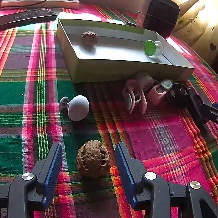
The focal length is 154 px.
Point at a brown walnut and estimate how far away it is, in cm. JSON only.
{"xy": [93, 158], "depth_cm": 10.8}
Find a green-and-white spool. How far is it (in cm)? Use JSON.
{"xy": [152, 47], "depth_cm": 27.6}
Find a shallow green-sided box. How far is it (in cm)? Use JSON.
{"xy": [128, 67], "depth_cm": 18.9}
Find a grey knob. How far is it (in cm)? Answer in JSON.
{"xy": [79, 107], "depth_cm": 14.3}
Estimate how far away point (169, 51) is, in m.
0.294
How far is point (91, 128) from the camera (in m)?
0.155
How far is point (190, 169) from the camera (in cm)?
14.2
